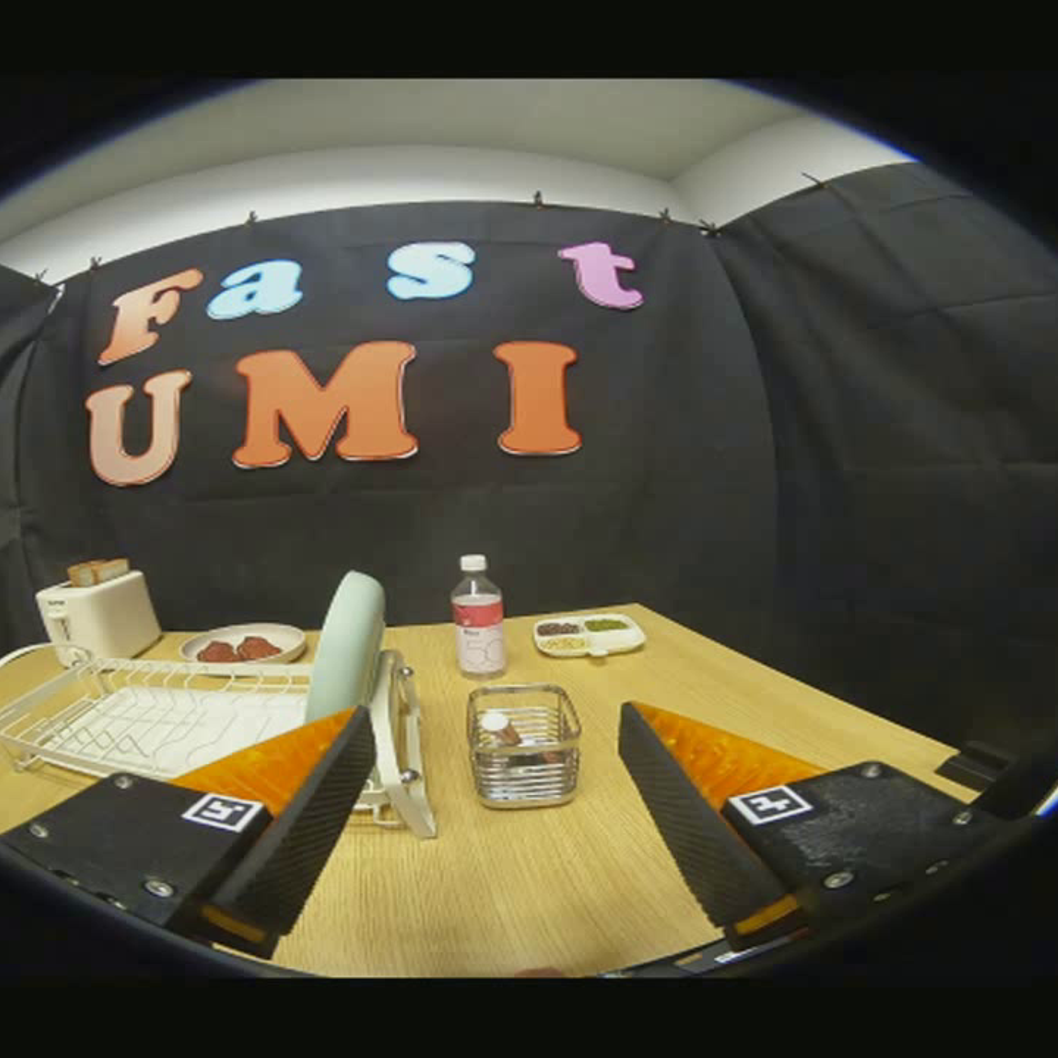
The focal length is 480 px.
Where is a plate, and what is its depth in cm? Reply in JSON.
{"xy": [562, 644], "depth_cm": 65.4}
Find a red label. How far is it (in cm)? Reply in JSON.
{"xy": [484, 614], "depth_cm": 55.5}
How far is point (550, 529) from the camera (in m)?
0.88
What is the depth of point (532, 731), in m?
0.35
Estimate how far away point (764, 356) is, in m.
0.79
